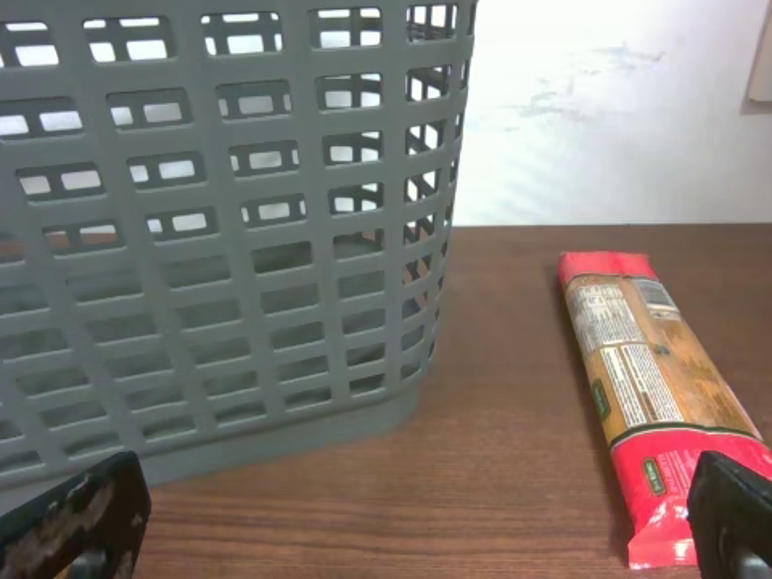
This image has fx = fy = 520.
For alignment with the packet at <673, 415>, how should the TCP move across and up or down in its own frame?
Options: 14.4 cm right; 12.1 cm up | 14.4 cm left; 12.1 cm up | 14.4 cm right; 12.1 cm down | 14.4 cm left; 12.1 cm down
14.4 cm right; 12.1 cm down

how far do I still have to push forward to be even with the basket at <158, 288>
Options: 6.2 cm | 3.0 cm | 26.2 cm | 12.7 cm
12.7 cm

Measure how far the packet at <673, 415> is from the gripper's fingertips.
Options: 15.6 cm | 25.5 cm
25.5 cm

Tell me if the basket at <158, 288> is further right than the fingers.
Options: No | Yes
No

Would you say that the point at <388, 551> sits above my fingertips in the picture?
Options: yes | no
no

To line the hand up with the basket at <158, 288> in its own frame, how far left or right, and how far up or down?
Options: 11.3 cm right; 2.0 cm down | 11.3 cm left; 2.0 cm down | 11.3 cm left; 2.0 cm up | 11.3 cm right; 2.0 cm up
11.3 cm left; 2.0 cm down

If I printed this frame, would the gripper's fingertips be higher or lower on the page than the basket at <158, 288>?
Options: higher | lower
lower

